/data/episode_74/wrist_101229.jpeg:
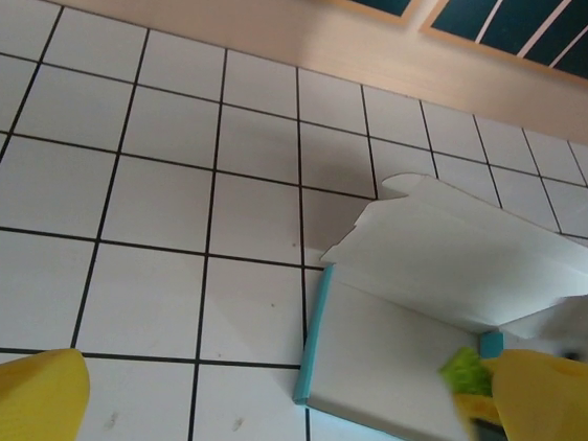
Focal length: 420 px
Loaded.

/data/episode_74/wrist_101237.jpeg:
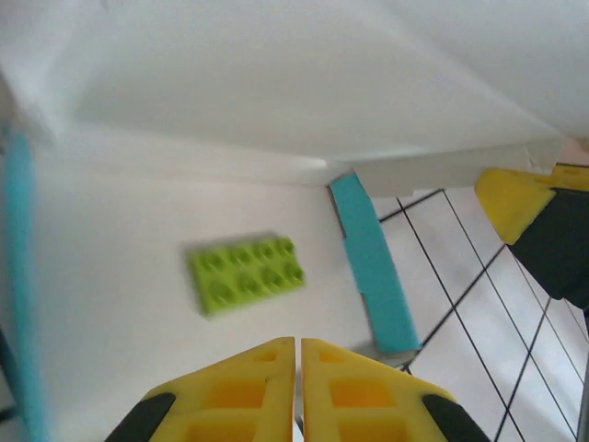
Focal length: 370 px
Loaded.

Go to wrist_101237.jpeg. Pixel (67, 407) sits 13.4 centimeters from the camera.
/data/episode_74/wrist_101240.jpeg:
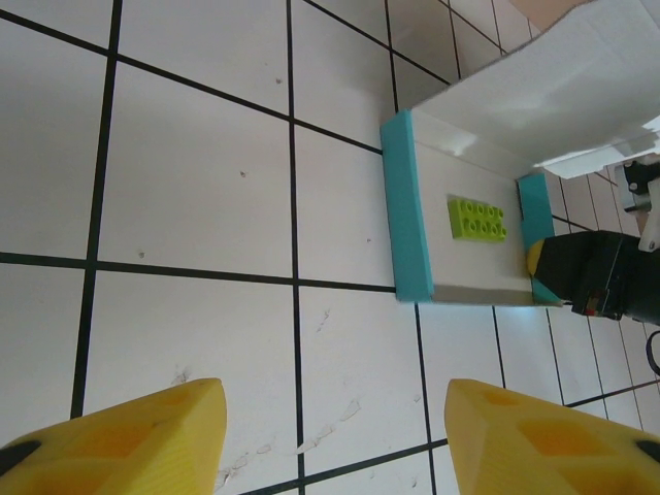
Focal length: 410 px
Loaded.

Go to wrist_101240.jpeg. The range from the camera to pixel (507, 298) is 36.2 centimeters.
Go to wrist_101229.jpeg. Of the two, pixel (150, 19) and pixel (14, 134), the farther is pixel (150, 19).
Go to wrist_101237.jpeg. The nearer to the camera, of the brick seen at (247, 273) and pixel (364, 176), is the brick seen at (247, 273).
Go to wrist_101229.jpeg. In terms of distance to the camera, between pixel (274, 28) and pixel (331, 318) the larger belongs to pixel (274, 28).
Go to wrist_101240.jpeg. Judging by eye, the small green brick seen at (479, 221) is 34.2 centimeters from the camera.
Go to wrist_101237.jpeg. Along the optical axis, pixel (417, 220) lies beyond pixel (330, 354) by 26.8 centimeters.
